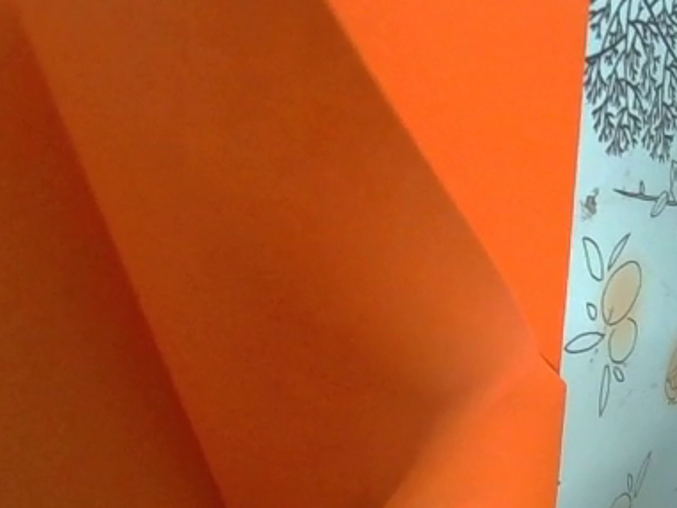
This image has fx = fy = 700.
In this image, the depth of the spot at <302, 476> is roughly 7.8 centimeters.
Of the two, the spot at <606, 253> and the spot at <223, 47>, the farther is the spot at <606, 253>.
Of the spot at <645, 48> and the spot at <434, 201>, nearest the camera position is the spot at <434, 201>.
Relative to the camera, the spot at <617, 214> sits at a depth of 11.6 centimeters.
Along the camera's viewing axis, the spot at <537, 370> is 10.5 centimeters out.
